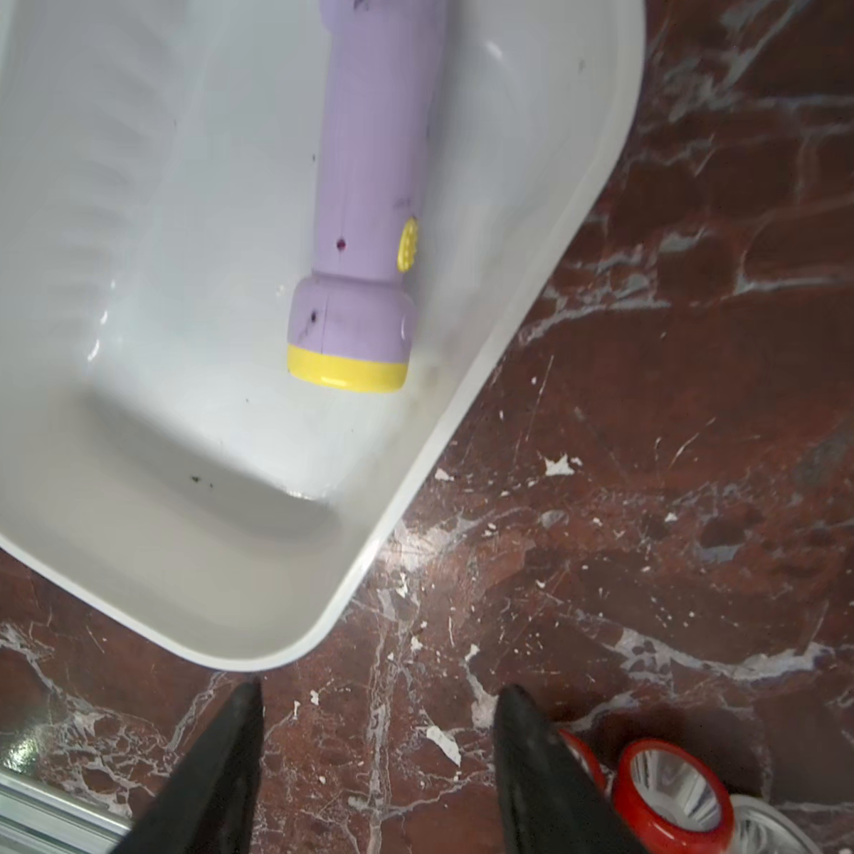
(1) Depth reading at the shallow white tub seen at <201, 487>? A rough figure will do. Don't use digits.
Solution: twenty-four centimetres
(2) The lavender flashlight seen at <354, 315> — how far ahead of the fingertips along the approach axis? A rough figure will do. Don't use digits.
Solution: nine centimetres
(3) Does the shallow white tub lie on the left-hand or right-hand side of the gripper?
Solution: left
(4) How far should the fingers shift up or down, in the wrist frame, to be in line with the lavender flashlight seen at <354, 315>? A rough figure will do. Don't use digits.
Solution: five centimetres up
